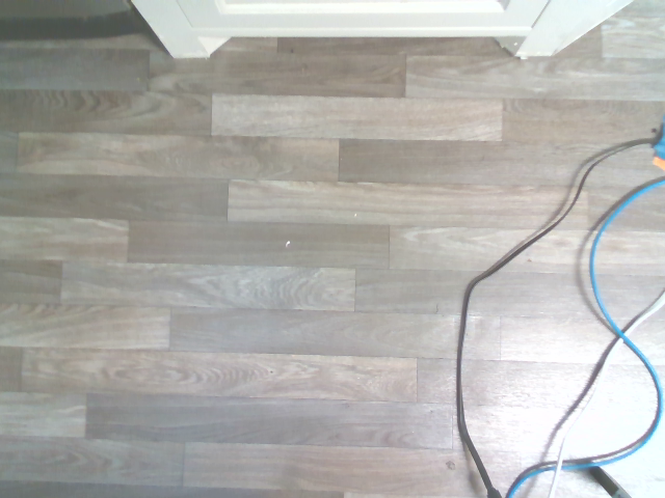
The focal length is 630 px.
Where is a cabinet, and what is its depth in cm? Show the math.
Pixel: (353, 21)
Edge pixels: (152, 29), (591, 29)
Size in pixels = 591 − 152 = 439 px
Physical size ≈ 63.3 cm
Distance from the camera = focal length × physical size / size in pixels = 630 × 63.3 / 439 = 90.8 cm
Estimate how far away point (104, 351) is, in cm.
95.8
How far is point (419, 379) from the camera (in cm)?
94.8
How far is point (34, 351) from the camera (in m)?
0.961
